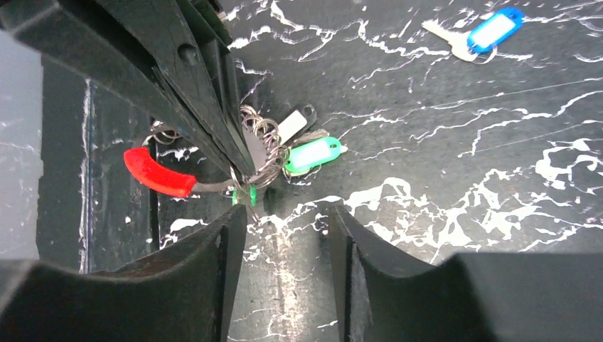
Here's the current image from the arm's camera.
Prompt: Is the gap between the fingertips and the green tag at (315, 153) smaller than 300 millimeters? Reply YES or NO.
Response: YES

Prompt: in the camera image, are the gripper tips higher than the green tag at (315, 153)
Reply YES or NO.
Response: NO

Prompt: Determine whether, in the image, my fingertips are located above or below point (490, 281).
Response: above

